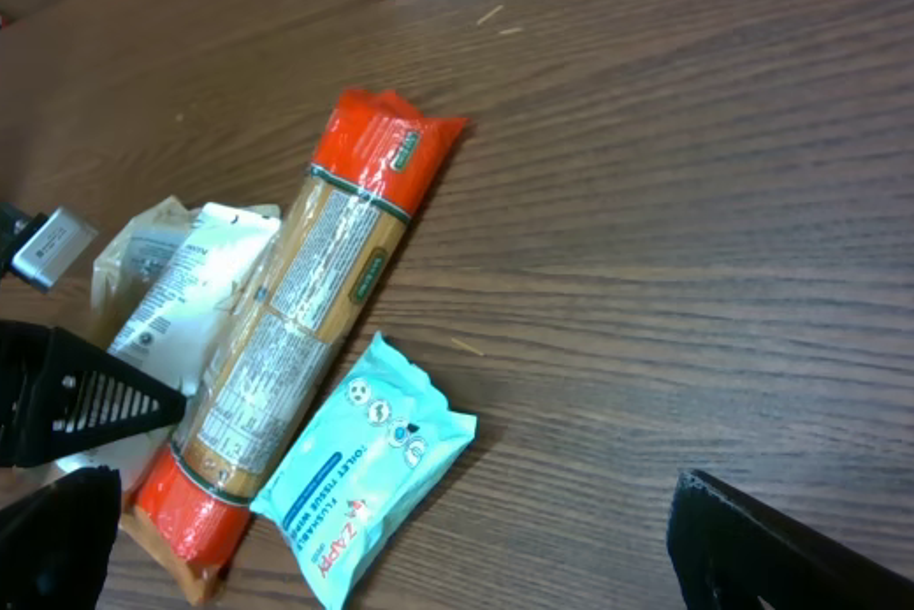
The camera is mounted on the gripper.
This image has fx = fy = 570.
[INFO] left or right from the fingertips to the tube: left
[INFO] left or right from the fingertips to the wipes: left
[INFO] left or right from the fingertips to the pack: left
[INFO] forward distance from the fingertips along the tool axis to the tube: 11.3 in
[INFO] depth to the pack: 12.4 in
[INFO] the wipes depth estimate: 10.8 in
